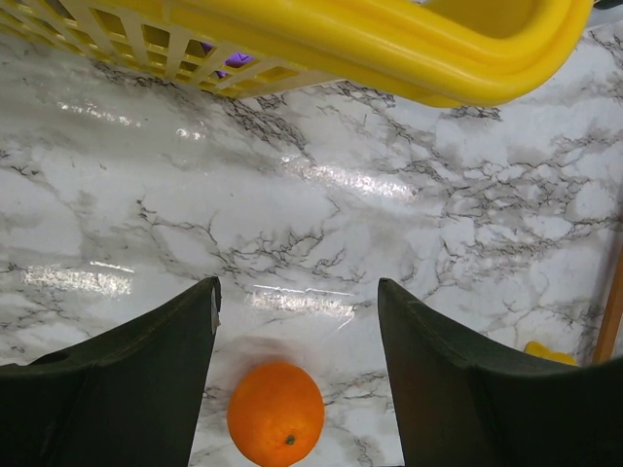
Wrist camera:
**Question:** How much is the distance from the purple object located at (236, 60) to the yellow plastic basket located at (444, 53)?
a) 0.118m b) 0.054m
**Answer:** a

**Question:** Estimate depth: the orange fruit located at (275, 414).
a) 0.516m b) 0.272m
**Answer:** b

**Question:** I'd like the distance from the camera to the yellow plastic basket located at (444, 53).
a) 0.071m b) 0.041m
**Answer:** a

